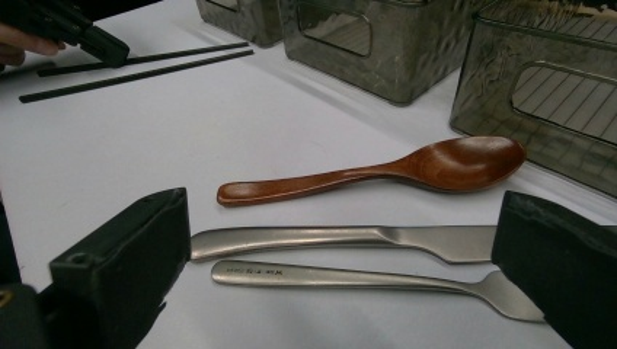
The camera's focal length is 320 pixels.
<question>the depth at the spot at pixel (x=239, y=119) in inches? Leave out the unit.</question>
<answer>10.2</answer>
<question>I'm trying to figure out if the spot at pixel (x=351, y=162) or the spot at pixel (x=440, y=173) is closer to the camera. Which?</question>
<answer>spot at pixel (x=440, y=173)</answer>
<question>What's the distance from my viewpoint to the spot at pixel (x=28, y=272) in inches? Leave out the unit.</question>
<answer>7.1</answer>
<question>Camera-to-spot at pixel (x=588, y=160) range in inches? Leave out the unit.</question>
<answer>6.6</answer>
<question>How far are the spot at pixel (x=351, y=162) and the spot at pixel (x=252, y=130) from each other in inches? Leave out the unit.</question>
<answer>3.3</answer>
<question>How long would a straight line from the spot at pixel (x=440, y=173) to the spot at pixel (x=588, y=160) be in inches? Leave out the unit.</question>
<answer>3.0</answer>
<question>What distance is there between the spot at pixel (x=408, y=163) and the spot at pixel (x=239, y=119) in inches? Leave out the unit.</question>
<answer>5.6</answer>
